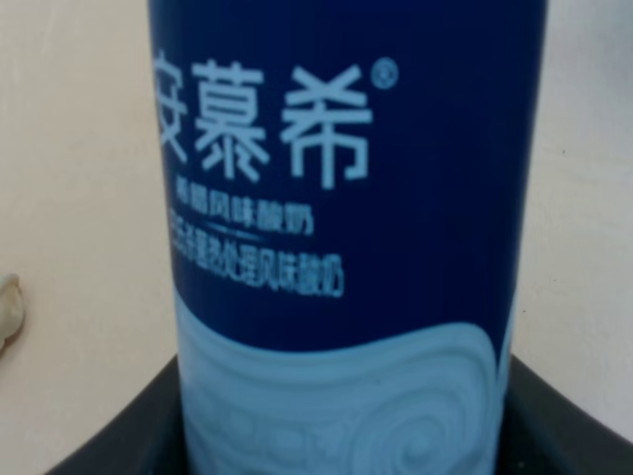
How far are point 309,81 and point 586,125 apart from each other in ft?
1.08

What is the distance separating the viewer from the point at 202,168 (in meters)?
0.07

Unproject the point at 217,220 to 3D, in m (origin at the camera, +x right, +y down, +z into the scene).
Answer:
(-0.012, -0.002, 0.068)

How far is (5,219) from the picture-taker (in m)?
0.41

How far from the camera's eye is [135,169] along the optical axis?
1.323 ft

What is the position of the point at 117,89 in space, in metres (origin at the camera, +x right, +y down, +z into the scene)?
(-0.142, -0.105, 0.427)

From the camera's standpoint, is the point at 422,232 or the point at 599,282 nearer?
the point at 422,232

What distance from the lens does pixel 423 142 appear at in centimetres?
6.4

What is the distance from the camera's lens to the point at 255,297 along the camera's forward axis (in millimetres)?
69

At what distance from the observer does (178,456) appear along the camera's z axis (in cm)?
8.0

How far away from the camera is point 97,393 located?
14.15 inches

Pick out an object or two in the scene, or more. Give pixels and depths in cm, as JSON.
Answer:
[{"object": "bottle", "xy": [347, 248], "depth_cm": 6.5}]

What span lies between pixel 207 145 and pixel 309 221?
0.01 metres

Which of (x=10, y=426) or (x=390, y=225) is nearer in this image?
(x=390, y=225)

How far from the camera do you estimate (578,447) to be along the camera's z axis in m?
0.07

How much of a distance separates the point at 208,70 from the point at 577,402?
295 millimetres

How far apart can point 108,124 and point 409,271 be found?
0.39 metres

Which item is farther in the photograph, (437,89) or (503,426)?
(503,426)
